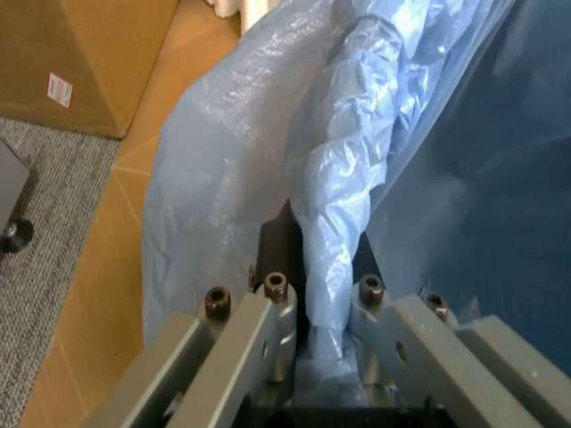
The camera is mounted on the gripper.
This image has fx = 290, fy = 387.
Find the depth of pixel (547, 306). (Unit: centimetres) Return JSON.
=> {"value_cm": 20.7}
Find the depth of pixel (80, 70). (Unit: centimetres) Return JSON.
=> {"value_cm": 39.7}
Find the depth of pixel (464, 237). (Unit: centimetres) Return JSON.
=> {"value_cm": 24.3}
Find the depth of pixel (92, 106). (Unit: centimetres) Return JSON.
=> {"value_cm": 44.4}
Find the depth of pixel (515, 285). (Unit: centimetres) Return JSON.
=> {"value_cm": 22.3}
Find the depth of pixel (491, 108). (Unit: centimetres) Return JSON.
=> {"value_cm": 19.1}
